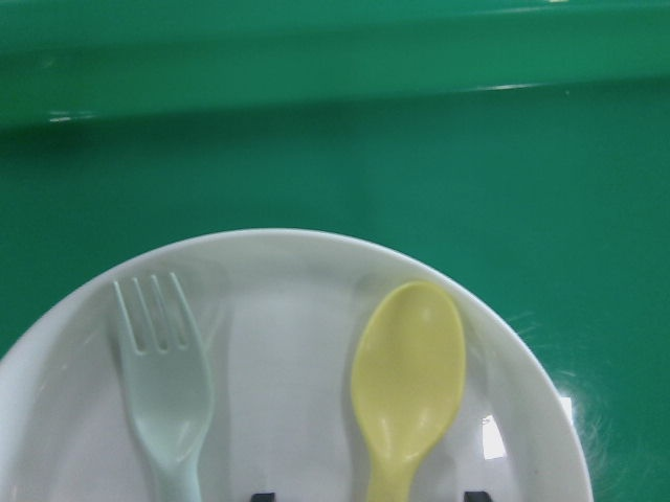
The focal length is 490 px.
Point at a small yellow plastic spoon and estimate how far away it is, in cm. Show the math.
Pixel: (408, 373)
Endpoints: (351, 391), (462, 391)
Apparent span = 462 - 351 = 111 px
Physical span ≈ 3.4 cm
Depth = focal length · physical span / apparent span = 490 · 3.4 / 111 = 15.0 cm
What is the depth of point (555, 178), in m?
0.162
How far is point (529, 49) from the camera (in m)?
0.145
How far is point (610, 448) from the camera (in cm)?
16.4
